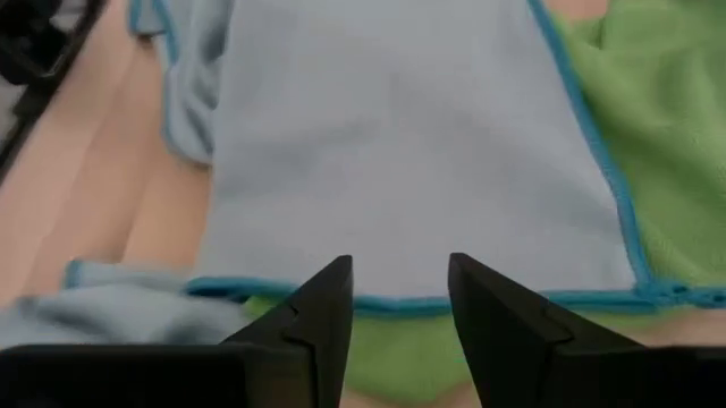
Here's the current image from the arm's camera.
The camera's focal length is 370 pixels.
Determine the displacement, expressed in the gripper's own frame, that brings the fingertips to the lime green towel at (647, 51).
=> 6.3 inches to the right; 2.6 inches up; 5.6 inches forward
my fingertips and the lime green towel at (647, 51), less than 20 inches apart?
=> Yes
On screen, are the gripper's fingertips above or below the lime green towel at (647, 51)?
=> Below
